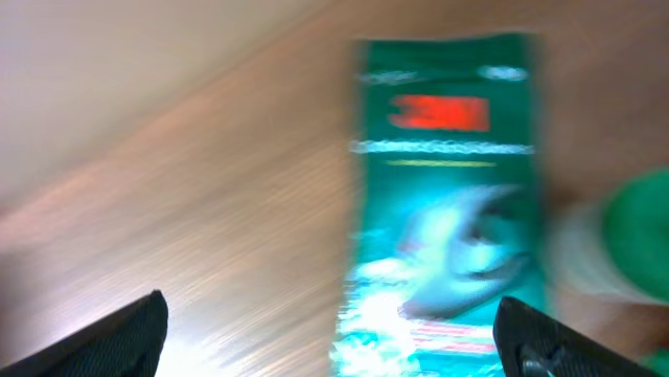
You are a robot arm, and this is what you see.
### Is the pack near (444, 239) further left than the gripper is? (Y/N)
N.

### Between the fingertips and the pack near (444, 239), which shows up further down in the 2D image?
The fingertips.

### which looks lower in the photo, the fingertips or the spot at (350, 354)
The spot at (350, 354).

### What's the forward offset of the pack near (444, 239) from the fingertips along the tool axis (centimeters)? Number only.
13.6

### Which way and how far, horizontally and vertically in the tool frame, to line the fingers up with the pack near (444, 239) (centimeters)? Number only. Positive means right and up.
[8.1, -6.4]

